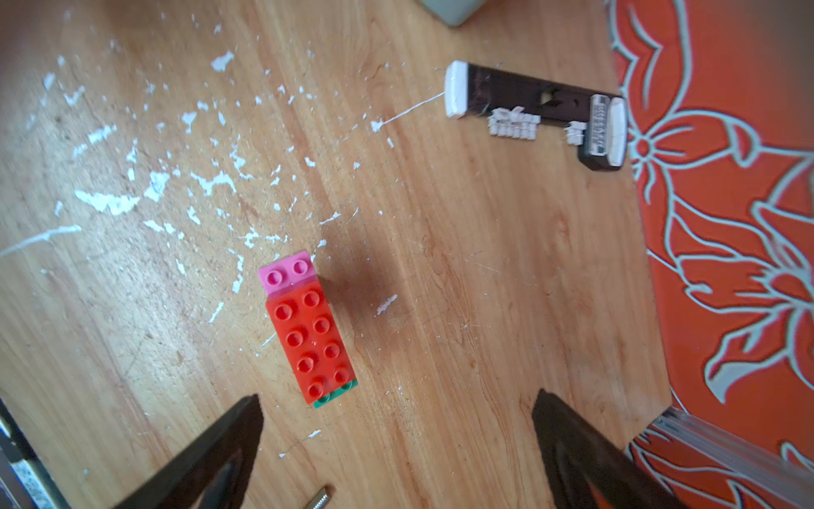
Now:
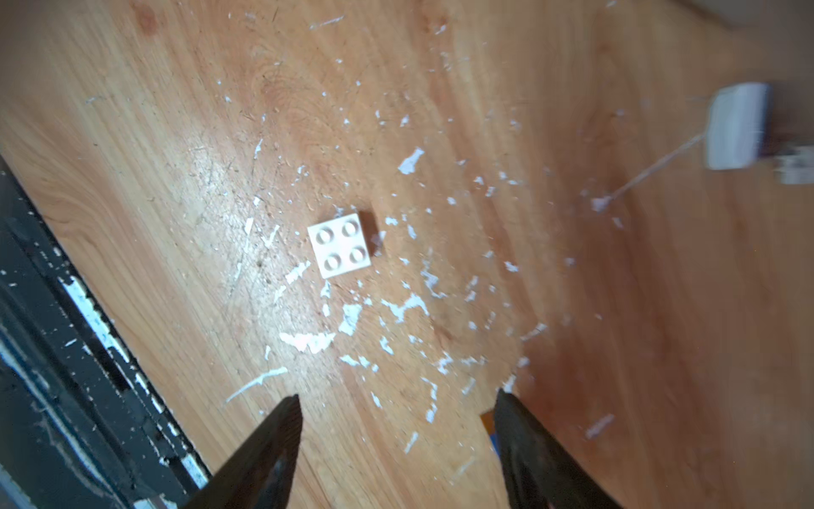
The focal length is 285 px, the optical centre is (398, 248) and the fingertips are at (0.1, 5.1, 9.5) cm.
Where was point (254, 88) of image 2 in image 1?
out of view
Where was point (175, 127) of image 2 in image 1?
out of view
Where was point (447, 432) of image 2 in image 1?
[253, 304]
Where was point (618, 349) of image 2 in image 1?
[397, 241]
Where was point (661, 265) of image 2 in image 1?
[423, 179]
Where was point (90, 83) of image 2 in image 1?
out of view
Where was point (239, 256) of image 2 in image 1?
[34, 107]
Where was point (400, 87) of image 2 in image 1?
[214, 2]
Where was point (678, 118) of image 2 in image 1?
[426, 78]
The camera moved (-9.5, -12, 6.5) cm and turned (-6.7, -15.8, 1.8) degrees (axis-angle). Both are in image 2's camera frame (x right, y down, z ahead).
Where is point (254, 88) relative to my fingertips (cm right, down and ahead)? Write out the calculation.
Match in image 1: out of view, so can't triangulate
Depth by eye ≈ 17.8 cm
Right of the camera ≈ -9.0 cm
Down from the camera ≈ -9.3 cm
Offset = (right, down, depth) - fingertips = (-9.0, -9.3, 17.8) - (0.1, 5.1, 9.5) = (-9.1, -14.4, 8.3) cm
Between the fingers? no
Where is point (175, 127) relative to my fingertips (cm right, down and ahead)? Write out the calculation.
Match in image 1: out of view, so can't triangulate
Depth by eye ≈ 17.8 cm
Right of the camera ≈ -13.9 cm
Down from the camera ≈ -7.0 cm
Offset = (right, down, depth) - fingertips = (-13.9, -7.0, 17.8) - (0.1, 5.1, 9.5) = (-14.0, -12.1, 8.3) cm
Between the fingers? no
